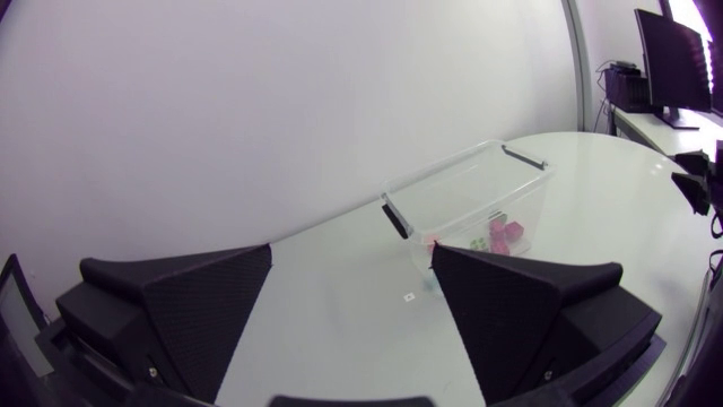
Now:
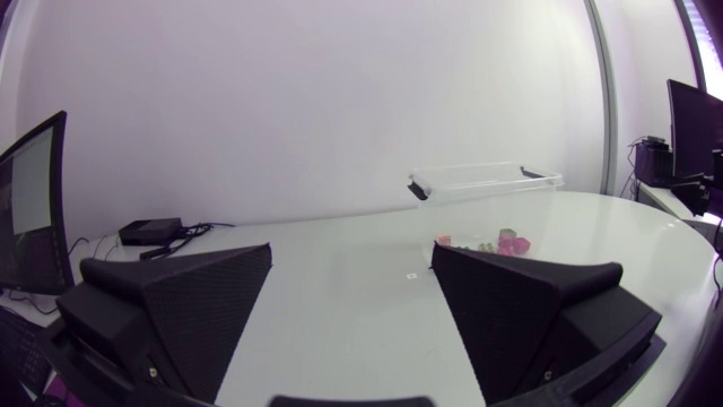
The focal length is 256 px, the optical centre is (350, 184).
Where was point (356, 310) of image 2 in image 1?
[366, 354]
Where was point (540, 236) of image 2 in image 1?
[535, 222]
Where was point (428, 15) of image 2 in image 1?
out of view
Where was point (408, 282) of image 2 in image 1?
[406, 304]
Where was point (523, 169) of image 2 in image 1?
[505, 148]
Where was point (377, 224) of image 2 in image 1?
[357, 227]
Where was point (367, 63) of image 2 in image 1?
[299, 52]
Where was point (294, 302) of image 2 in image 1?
[305, 358]
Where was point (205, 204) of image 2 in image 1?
[179, 253]
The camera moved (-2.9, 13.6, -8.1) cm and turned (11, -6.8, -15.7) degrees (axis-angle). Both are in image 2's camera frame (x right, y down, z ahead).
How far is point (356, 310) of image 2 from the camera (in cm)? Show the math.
Same point in image 1: (366, 354)
Lens distortion: too large to triangulate
Depth ≈ 36.8 cm
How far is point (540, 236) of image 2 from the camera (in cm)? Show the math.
Same point in image 1: (535, 222)
Lens distortion: too large to triangulate
Depth ≈ 38.9 cm
